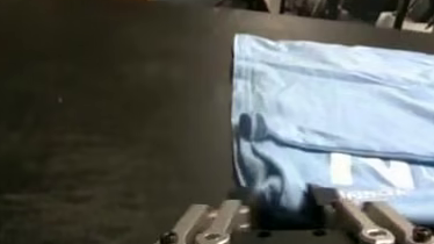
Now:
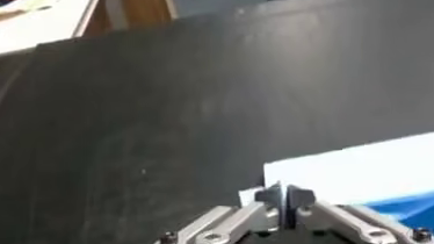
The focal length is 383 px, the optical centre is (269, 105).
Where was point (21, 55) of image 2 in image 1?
out of view
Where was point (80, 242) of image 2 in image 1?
out of view
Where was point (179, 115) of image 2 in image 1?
[121, 68]
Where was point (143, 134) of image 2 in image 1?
[74, 73]
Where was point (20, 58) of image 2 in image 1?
out of view
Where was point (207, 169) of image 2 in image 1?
[132, 116]
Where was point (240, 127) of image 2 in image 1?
[183, 92]
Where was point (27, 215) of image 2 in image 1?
out of view
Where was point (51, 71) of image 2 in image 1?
out of view
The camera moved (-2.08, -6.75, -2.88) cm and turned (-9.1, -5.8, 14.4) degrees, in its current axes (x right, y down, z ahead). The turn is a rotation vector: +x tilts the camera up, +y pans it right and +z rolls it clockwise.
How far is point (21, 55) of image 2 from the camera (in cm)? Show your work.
In image 1: out of view, so can't triangulate
Depth: about 52.0 cm
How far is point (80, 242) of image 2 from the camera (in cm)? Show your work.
In image 1: out of view, so can't triangulate
Depth: about 27.1 cm
